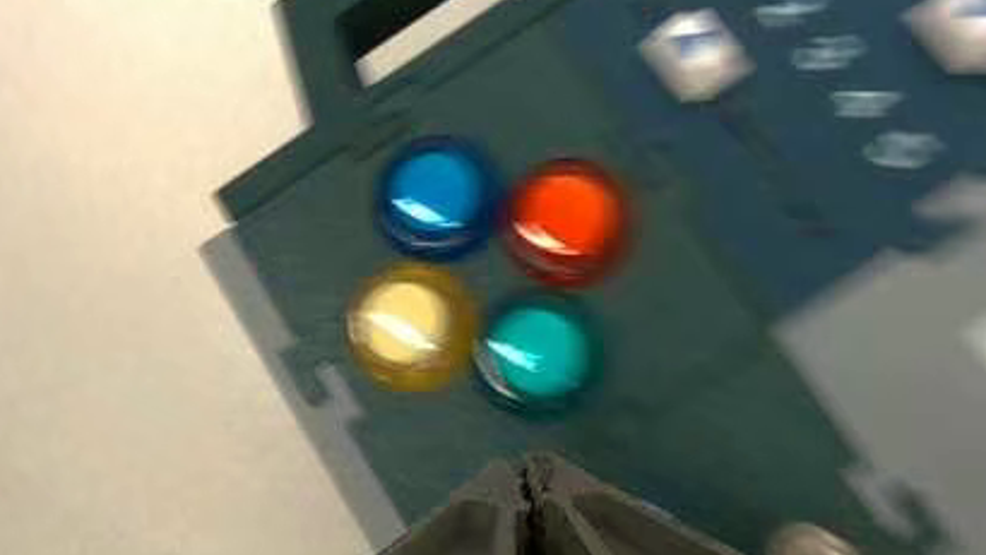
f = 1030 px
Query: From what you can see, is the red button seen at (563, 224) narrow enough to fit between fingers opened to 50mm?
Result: yes
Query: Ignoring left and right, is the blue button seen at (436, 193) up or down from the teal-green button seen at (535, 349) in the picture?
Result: up
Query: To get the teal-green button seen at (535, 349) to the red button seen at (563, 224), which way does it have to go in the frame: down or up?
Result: up
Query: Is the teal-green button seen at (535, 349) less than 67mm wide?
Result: yes
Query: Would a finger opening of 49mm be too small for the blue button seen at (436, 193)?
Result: no
